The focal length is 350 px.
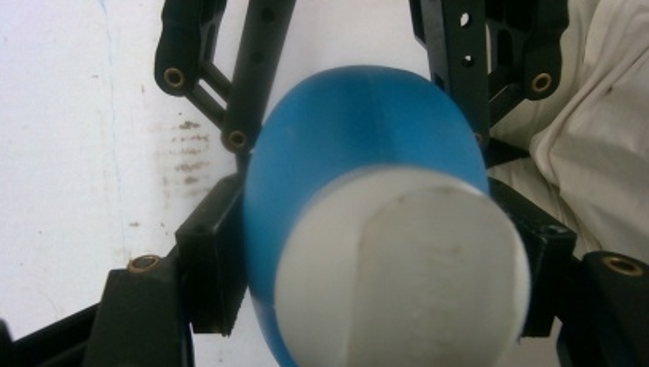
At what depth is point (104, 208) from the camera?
0.942 feet

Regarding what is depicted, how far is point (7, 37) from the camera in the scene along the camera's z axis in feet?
0.90

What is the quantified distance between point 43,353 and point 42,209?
27.2 cm

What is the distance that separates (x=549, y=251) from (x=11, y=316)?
1.290 ft

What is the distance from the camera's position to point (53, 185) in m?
0.28

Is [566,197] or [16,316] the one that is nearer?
[16,316]

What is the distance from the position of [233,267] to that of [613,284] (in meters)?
0.09

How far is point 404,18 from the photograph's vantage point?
0.28 meters

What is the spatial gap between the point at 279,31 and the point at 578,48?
46.6cm

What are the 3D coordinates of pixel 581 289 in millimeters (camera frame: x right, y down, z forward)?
(61, 25, 81)

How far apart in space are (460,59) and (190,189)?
26.0cm

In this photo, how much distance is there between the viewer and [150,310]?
0.07 m

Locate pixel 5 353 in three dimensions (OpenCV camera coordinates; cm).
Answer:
(-6.2, 3.3, 6.7)

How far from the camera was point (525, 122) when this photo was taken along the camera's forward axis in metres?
0.44

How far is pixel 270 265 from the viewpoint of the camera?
0.08 meters

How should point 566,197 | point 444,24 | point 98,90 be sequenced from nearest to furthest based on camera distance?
point 444,24 < point 98,90 < point 566,197

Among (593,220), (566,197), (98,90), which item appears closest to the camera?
(98,90)

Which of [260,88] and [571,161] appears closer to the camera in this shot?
[260,88]

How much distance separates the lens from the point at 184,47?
0.07 meters

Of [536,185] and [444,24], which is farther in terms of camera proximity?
[536,185]

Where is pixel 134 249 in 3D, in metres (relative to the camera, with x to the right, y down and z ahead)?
(-0.160, 0.056, 0.290)

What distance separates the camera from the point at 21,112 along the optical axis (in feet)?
0.92

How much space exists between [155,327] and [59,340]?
31 mm
